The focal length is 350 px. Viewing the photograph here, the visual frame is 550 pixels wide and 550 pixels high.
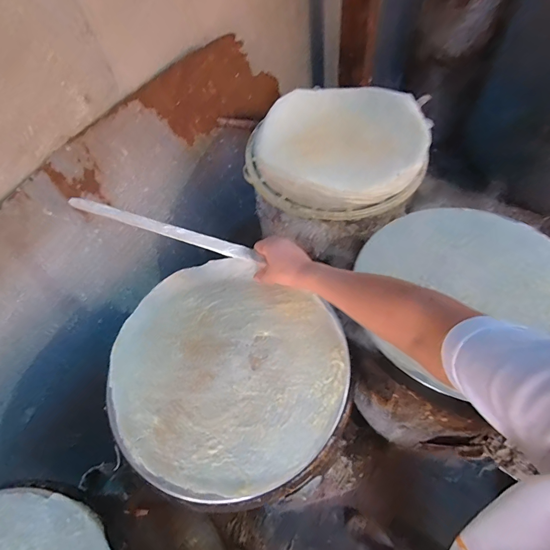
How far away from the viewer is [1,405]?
28.23 inches

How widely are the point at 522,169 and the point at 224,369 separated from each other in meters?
1.776

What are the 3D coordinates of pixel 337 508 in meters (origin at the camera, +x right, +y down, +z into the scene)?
(0.199, 0.743, 1.127)

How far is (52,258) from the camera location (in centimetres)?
73.6

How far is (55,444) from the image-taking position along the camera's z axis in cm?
83.2

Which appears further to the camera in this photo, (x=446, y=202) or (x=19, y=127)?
(x=446, y=202)

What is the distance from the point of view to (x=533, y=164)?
1613 mm

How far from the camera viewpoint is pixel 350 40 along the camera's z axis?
129.7cm

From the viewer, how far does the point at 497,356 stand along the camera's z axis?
0.919ft

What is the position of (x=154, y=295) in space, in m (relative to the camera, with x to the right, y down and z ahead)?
(-0.214, 0.037, 0.632)

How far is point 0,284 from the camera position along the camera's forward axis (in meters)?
0.657

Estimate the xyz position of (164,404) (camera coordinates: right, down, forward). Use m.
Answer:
(-0.166, 0.194, 0.532)

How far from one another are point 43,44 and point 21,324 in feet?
1.714

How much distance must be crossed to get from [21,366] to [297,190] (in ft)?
2.237

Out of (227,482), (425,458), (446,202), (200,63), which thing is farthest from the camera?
(446,202)

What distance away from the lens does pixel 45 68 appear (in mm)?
634

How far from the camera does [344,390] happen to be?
20.37 inches

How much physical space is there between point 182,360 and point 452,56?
75.77 inches

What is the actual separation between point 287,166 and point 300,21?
81.9 cm

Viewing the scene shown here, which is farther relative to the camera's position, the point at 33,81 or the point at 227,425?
the point at 33,81

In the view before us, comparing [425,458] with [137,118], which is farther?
[425,458]

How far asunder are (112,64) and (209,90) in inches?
9.55

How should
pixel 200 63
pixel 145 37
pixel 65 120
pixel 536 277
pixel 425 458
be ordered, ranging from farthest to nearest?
pixel 425 458, pixel 200 63, pixel 145 37, pixel 65 120, pixel 536 277
